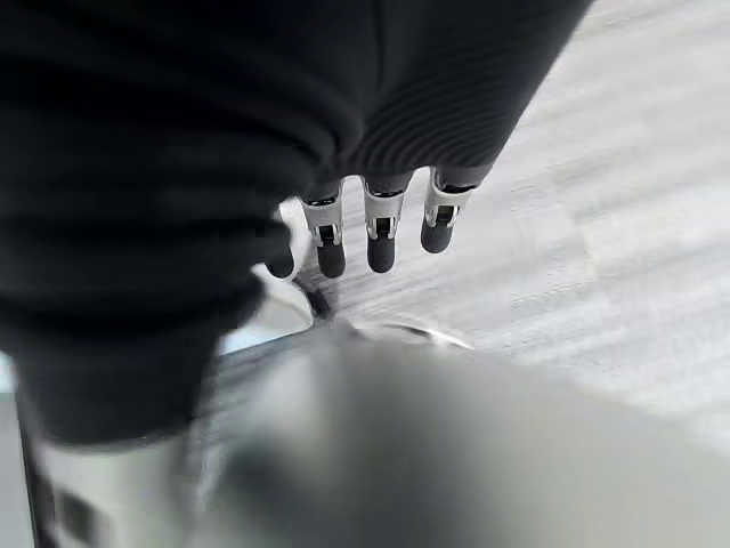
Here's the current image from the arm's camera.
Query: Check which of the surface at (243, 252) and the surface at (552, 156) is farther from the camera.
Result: surface at (552, 156)
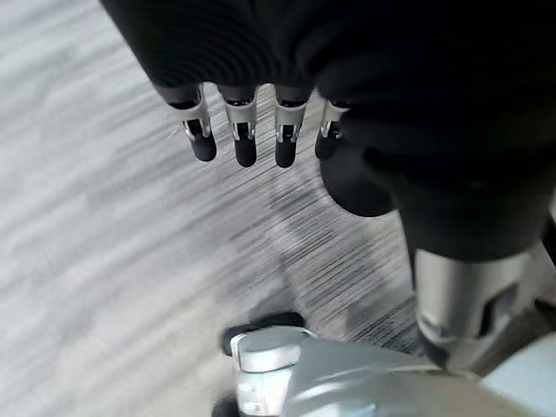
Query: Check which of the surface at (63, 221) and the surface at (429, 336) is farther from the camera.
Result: surface at (63, 221)
